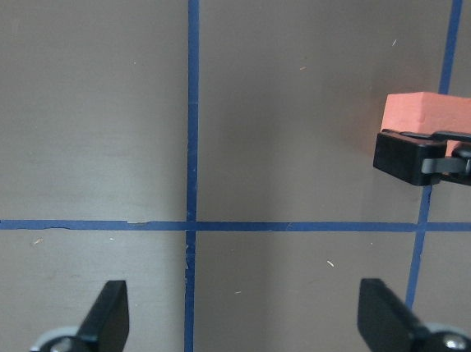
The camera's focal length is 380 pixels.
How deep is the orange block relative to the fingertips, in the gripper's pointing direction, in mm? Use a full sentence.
The approach depth from the fingertips to the orange block is about 174 millimeters.
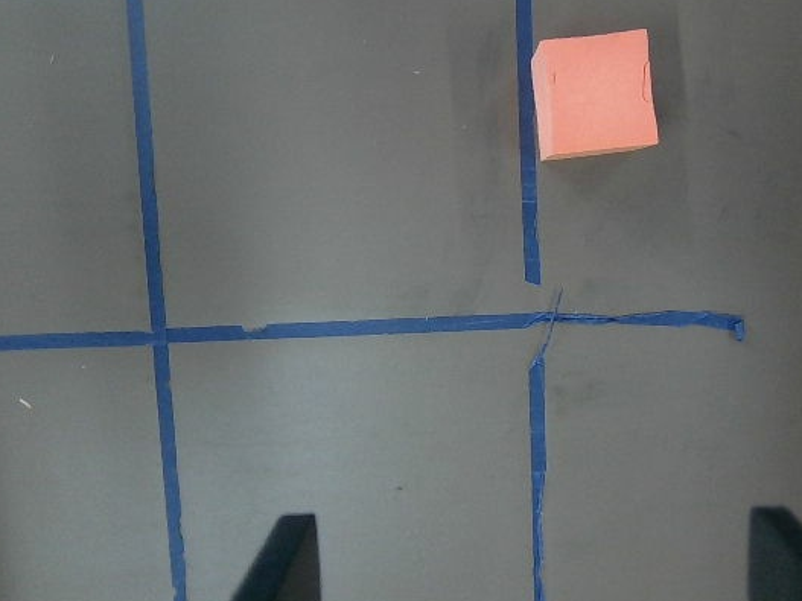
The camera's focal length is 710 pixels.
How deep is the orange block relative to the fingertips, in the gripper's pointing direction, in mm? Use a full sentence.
The approach depth from the fingertips to the orange block is about 246 millimeters.
